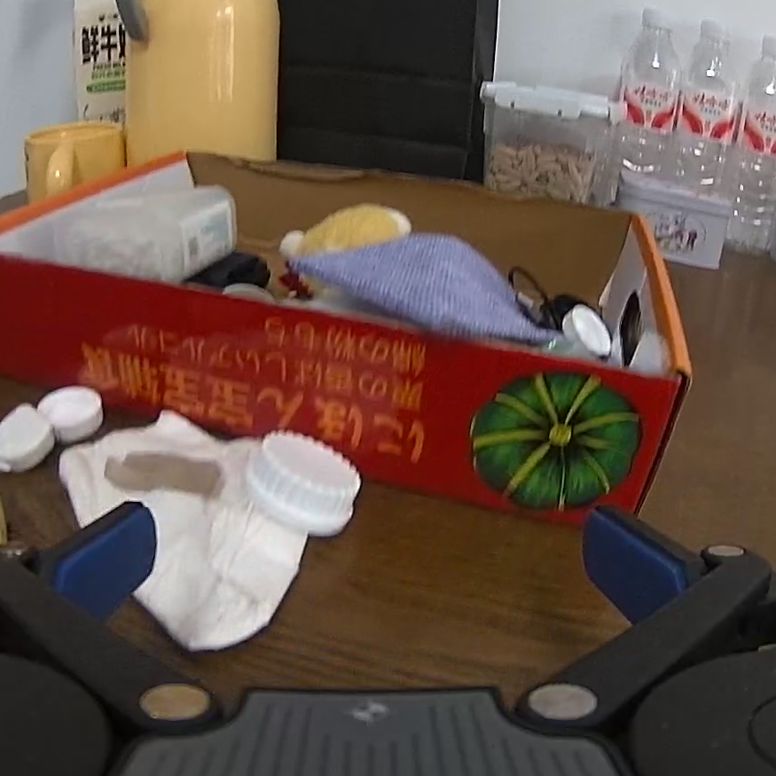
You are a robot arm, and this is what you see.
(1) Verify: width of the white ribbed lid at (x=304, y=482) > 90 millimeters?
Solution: no
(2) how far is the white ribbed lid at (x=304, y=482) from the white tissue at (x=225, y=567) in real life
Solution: 38 millimeters
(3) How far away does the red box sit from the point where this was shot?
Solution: 224 millimeters
